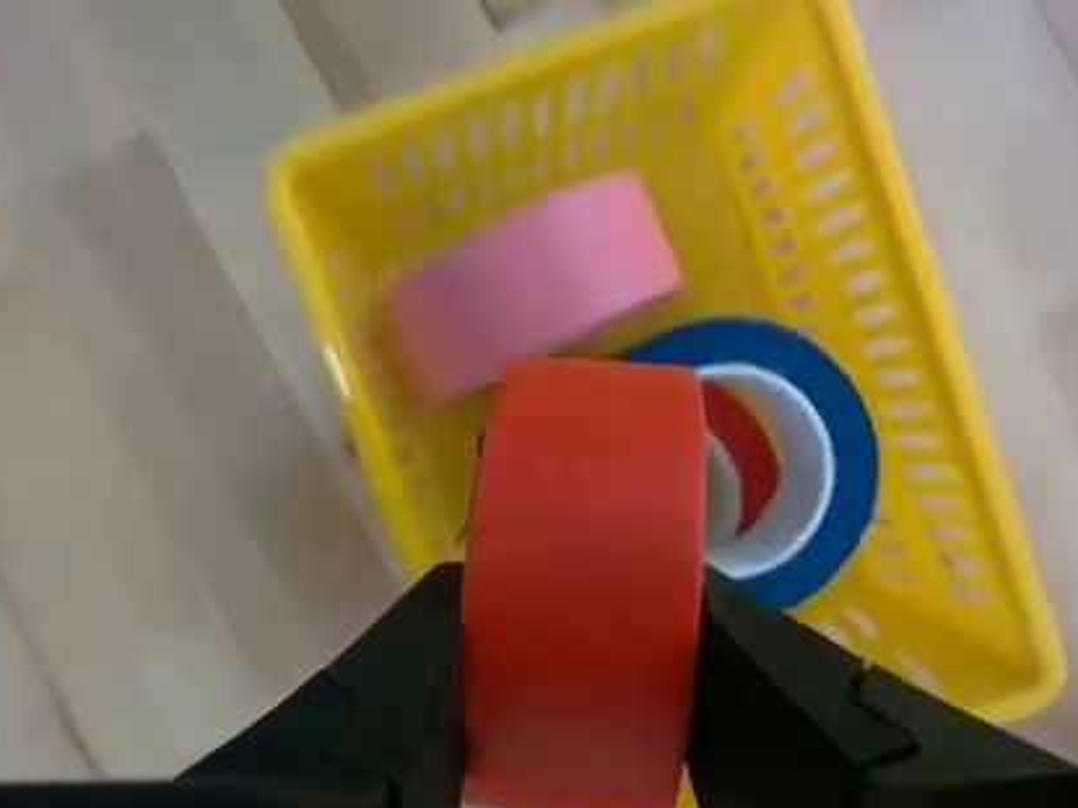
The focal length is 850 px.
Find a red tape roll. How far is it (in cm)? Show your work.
Location: (585, 549)
Edges: (466, 581), (700, 599)
Size in the image = √((700 − 466)² + (599 − 581)²) = 235 px
True size ≈ 2.4 cm
Depth = focal length × true size / size in the image = 850 × 2.4 / 235 = 8.7 cm
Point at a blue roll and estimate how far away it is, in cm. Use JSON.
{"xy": [718, 346], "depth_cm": 15.7}
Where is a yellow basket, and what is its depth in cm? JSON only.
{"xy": [710, 92], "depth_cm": 19.0}
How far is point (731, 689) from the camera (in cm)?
8.1
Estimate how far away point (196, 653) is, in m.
0.222
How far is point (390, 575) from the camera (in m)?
0.221
